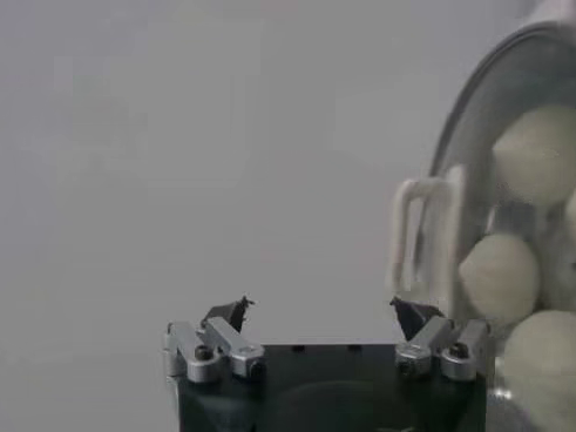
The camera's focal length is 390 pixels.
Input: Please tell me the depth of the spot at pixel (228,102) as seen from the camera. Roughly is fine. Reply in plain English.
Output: Along the camera's viewing axis, the spot at pixel (228,102) is 0.62 m out.
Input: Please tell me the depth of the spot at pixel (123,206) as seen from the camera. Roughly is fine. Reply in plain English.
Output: Along the camera's viewing axis, the spot at pixel (123,206) is 0.59 m out.
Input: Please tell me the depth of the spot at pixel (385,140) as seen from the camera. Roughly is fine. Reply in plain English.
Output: Along the camera's viewing axis, the spot at pixel (385,140) is 0.62 m out.
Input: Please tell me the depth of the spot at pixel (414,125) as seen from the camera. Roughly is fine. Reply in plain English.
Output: Along the camera's viewing axis, the spot at pixel (414,125) is 0.62 m out.
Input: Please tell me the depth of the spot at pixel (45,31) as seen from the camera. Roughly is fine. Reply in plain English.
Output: Along the camera's viewing axis, the spot at pixel (45,31) is 0.62 m out.
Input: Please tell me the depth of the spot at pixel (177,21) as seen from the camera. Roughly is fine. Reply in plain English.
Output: Along the camera's viewing axis, the spot at pixel (177,21) is 0.63 m out.
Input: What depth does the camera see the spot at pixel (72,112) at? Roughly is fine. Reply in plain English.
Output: From the viewpoint of this photo, the spot at pixel (72,112) is 0.61 m away.
